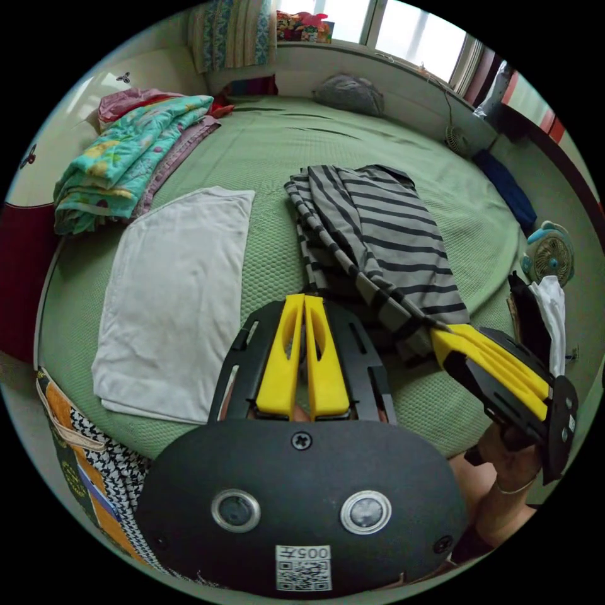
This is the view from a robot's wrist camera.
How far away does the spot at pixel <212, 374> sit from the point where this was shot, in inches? Maybe 8.3 in.
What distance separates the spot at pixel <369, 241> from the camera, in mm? 245 mm from the camera.
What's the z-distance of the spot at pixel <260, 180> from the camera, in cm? Roughly 32.6 cm from the viewpoint.
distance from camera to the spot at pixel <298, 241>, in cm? Approximately 26.8 cm.
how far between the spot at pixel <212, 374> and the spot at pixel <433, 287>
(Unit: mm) Around 386 mm, point to point.
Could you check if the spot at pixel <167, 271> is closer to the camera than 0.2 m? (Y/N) N
